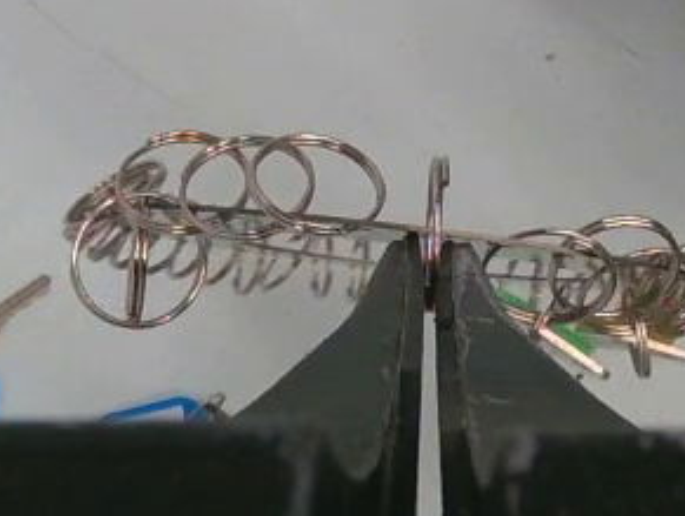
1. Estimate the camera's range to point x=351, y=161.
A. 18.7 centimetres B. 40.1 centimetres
B
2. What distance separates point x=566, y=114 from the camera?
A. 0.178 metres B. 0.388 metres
B
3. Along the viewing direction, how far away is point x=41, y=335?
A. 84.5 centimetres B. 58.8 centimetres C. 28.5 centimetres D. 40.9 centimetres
D
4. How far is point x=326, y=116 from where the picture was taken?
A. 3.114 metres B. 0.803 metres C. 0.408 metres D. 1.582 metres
C
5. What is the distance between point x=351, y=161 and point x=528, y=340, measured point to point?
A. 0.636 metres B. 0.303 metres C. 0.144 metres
B
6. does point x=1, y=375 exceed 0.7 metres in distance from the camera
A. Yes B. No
B
